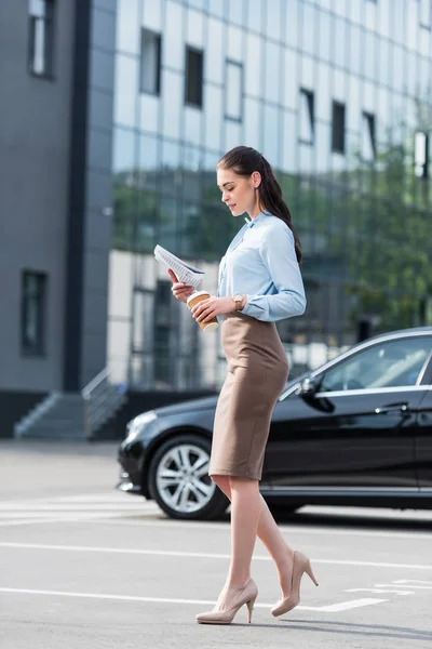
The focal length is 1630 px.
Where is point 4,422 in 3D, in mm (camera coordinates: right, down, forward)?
(-4376, 2025, 33719)

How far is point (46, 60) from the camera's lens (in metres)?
36.7

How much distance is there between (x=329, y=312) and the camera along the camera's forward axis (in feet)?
162

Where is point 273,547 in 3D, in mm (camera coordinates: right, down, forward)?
(247, 953, 6949)

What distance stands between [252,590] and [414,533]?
569 centimetres

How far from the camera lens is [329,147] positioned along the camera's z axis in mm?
49406

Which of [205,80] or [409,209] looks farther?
[409,209]

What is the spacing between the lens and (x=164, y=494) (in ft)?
43.2

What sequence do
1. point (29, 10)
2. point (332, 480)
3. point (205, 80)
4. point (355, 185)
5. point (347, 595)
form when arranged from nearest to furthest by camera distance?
point (347, 595) → point (332, 480) → point (29, 10) → point (205, 80) → point (355, 185)

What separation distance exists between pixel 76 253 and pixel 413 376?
25.1 m

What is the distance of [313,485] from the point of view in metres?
12.5

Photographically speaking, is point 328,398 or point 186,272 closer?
point 186,272

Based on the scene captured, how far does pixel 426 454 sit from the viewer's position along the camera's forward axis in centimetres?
1228

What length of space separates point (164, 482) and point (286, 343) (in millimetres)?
32863

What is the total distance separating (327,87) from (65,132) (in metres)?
14.2

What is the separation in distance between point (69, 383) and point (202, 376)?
15.3 ft

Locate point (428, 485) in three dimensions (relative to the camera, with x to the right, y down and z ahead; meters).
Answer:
(1.60, 1.21, 12.25)

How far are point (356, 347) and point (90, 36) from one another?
25.6 m

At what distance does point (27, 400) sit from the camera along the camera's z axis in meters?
34.8

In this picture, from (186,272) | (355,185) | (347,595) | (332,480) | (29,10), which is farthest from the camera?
(355,185)

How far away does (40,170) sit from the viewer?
36.1 metres

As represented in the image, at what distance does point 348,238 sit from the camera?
166 feet

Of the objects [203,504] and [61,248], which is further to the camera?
[61,248]
